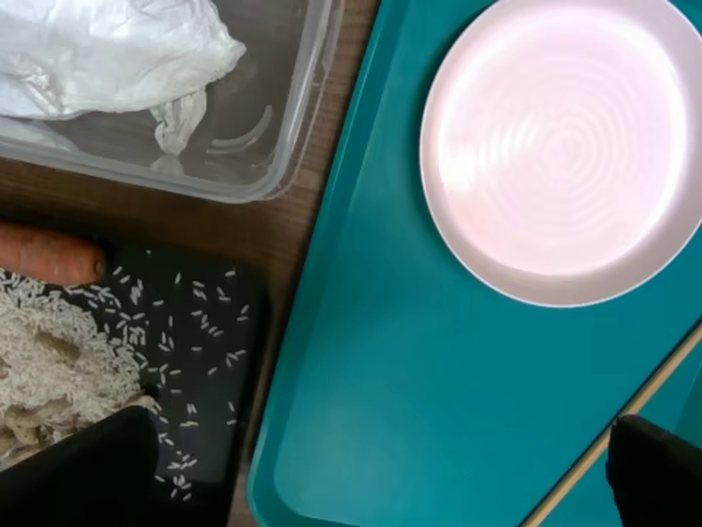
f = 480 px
In the plane normal to the approach direction, the tool must move to align with the round pale-pink plate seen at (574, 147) by 11.6 cm right and 1.0 cm up.
The carrot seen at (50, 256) lies to the gripper's left.
Along the gripper's pointing direction, the carrot lies ahead of the fingertips by 14.9 cm.
